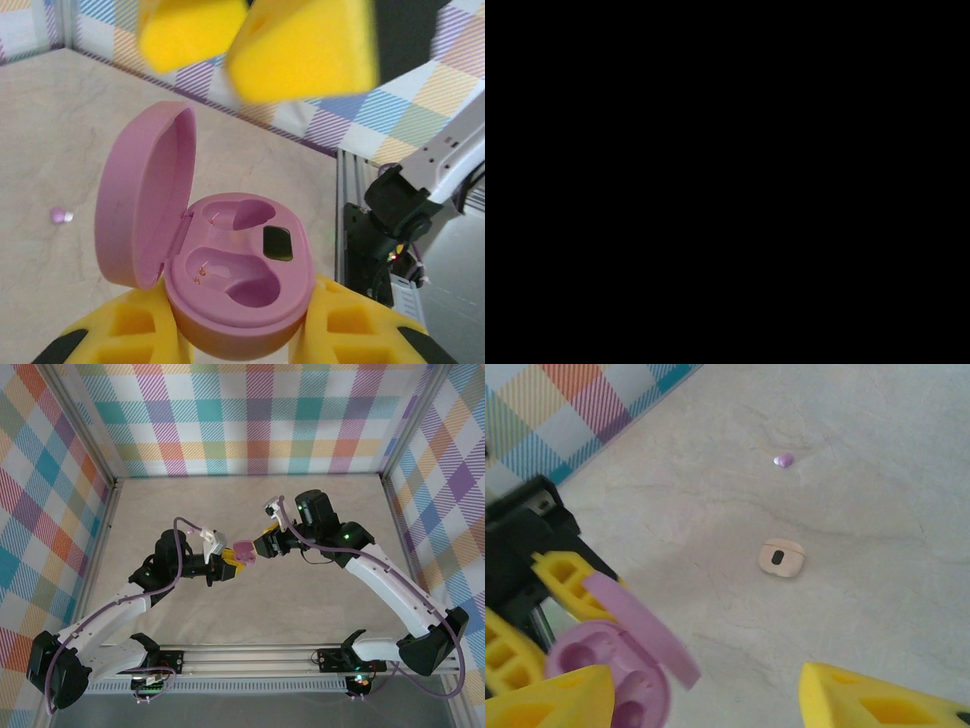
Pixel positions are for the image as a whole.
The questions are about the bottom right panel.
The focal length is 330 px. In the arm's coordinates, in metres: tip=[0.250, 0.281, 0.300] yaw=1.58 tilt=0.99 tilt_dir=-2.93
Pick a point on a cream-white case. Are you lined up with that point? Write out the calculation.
Cream-white case: pixel (781, 557)
Going straight down, the gripper lands at: (787, 721)
Error right in the image ≈ 0.018 m
Error up in the image ≈ 0.174 m
Image right, in the arm's axes = (cos(yaw), sin(yaw)) = (cos(1.58), sin(1.58)) = (-0.009, 1.000)
Image up, in the arm's axes = (-sin(yaw), cos(yaw)) = (-1.000, -0.009)
Move = error right × image right + error up × image up = 0.018 × (-0.009, 1.000) + 0.174 × (-1.000, -0.009) = (-0.174, 0.016) m
Goal = tip + move = (0.250, 0.281) + (-0.174, 0.016) = (0.076, 0.297) m
Distance to move = √((-0.174)² + 0.016²) = 0.175 m
Lined up (within 0.02 m)? 0.175 ≥ 0.02, so no
